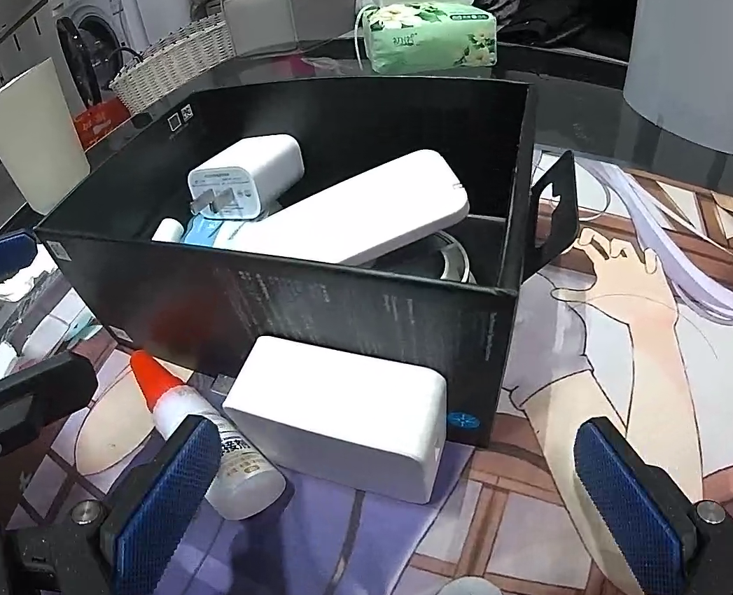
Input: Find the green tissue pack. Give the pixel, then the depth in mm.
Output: 430,35, 334 millimeters
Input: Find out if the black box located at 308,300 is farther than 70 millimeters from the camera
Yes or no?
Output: Yes
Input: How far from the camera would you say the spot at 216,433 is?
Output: 110 millimeters
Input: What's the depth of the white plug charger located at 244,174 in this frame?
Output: 178 millimeters
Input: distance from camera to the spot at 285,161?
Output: 196 millimeters
